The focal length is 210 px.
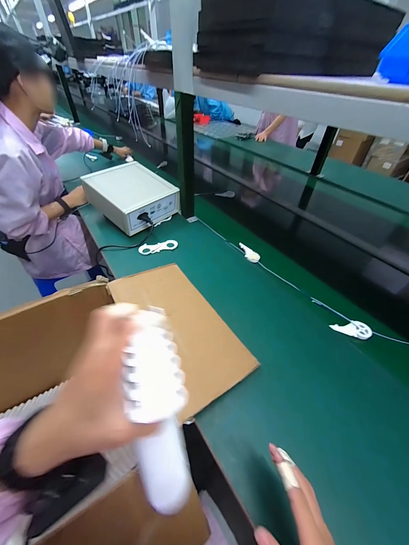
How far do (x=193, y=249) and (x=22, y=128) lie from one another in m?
0.693

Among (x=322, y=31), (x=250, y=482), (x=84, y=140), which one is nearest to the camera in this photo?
(x=250, y=482)

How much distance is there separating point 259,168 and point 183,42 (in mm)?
1534

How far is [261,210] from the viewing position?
5.569 feet

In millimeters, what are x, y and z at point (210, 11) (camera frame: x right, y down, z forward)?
(13, -547, 439)

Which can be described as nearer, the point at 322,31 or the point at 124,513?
the point at 124,513

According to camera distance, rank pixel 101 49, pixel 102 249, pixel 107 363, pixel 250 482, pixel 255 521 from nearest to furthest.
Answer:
pixel 107 363, pixel 255 521, pixel 250 482, pixel 102 249, pixel 101 49

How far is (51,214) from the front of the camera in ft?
2.706

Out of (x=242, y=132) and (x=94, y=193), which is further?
(x=242, y=132)

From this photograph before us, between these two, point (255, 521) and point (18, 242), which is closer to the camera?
point (255, 521)

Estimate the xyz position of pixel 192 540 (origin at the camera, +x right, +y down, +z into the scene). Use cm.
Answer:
(-2.0, 45.4, 36.1)

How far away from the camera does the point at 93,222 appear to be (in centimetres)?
81.7

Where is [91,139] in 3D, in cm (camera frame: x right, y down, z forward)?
(-59.0, -69.7, 110.5)

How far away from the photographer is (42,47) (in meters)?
0.683

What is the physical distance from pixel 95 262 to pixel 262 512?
1106 mm

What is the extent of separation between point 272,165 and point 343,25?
4.796 ft

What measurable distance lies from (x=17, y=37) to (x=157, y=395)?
105.5cm

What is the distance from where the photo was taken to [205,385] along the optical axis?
0.405 metres

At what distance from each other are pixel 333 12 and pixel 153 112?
89.74 inches

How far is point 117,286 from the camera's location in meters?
0.563

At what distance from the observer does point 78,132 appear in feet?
3.462

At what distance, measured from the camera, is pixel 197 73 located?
1.815 ft

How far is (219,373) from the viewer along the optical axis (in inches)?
16.73
